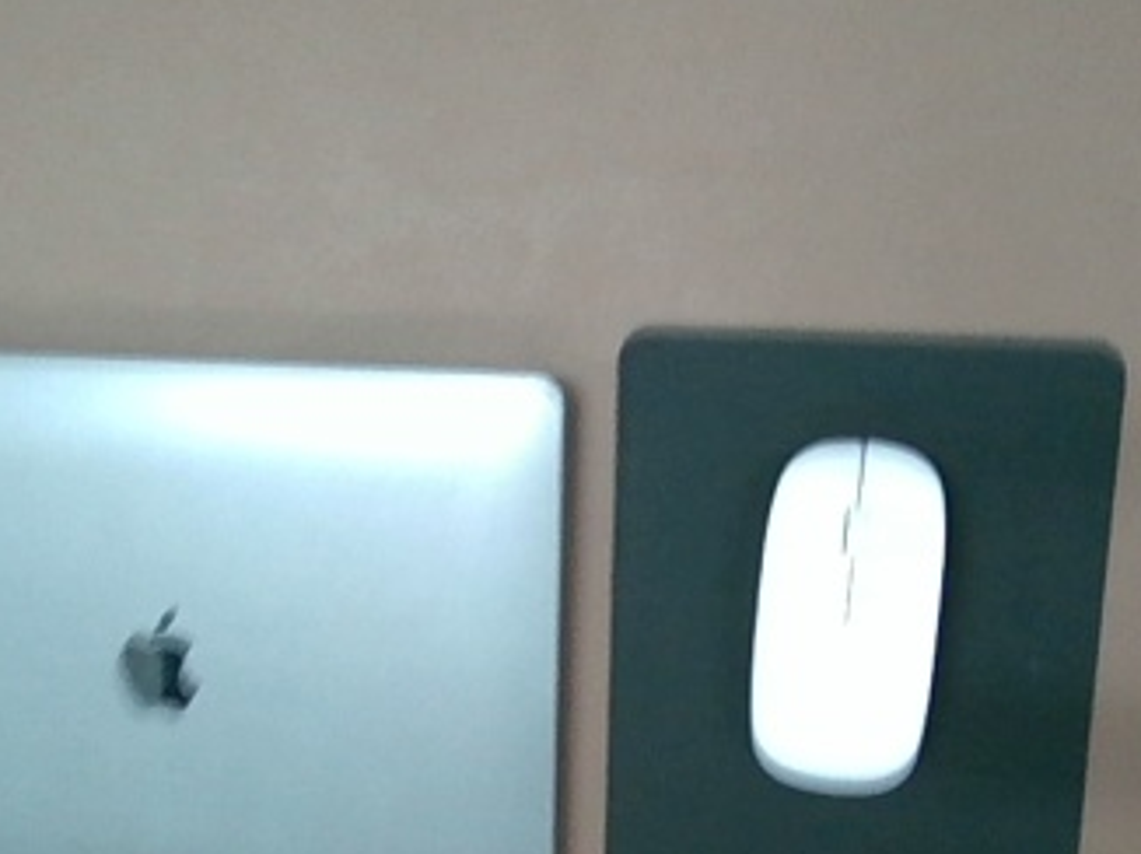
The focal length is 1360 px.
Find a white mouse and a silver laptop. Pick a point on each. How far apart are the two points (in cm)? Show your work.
White mouse: at (859, 512), depth ≈ 43.6 cm
Silver laptop: at (173, 635), depth ≈ 49.5 cm
Gap in the image plane ≈ 24.5 cm
Depth gap = 49.5 - 43.6 = 5.9 cm
Straight-line distance = √(gap in the image plane² + depth gap²) = √(24.5² + 5.9²) = 25.2 cm
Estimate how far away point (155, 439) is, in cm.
48.2
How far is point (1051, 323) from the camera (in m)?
0.430
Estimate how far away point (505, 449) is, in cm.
45.8
